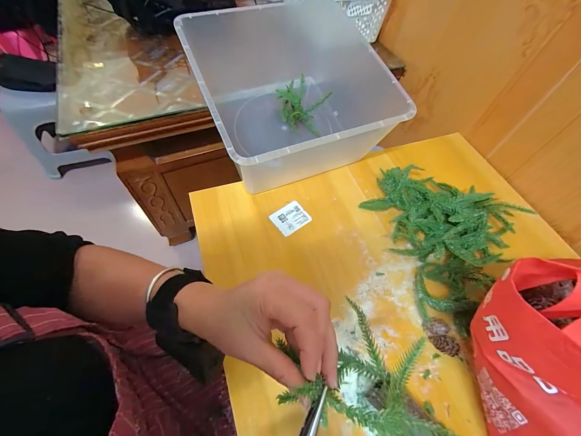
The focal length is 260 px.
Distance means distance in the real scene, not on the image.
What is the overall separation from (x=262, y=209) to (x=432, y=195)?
290 millimetres

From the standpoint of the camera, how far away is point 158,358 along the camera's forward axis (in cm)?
37.6

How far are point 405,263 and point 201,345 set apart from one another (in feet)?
1.051

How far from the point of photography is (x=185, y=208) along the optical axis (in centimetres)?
81.3

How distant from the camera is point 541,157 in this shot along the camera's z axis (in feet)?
1.555

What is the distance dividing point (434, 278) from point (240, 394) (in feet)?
1.047

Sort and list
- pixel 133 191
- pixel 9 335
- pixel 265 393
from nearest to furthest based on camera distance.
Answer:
pixel 9 335, pixel 265 393, pixel 133 191

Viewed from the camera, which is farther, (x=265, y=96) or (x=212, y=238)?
(x=265, y=96)

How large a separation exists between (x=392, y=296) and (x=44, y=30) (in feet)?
5.395

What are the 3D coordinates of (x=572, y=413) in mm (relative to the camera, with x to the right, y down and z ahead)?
(228, 159, 214)

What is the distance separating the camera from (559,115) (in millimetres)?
437

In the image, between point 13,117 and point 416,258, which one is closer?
point 416,258

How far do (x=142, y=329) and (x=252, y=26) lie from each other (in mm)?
578

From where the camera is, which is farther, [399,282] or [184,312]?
[399,282]

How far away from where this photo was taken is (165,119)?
539 mm

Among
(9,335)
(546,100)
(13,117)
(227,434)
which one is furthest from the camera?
(13,117)

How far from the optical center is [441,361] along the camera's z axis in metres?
0.351

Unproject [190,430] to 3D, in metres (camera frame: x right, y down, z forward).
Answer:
(-0.133, 0.283, 0.351)

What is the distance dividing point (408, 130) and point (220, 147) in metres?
0.528

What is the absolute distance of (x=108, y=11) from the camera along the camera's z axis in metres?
0.723

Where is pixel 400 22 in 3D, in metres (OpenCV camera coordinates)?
(0.294, -0.525, 0.708)

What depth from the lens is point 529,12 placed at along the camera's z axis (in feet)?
1.451

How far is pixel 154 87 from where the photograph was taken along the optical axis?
1.907 ft
